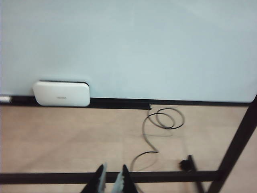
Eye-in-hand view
how much behind the point at (15,97) is the point at (212,110)
A) 1.093 metres
B) 0.760 metres
Answer: A
How much more remote from the camera is the point at (249,163) than the point at (8,182)?
A) 0.481 metres
B) 0.299 metres
Answer: A
Along the viewing direction, how far away is the point at (124,111)?
A) 1.502 metres
B) 2.982 metres
Answer: A
Estimate the distance between the camera and the point at (152,51).
A) 0.772 metres
B) 0.408 metres
Answer: B
Let me know the depth of the point at (226,164).
A) 0.649 metres
B) 1.046 metres
C) 1.686 metres
Answer: A
